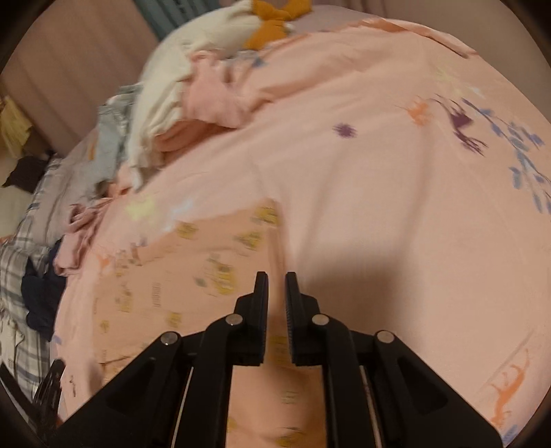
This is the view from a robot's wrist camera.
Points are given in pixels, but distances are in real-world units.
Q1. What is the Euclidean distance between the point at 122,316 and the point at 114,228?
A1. 187 millimetres.

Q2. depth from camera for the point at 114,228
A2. 330 millimetres.

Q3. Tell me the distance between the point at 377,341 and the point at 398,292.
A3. 101 millimetres.

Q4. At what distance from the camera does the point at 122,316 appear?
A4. 231 millimetres.

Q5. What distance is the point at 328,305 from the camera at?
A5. 162 millimetres.

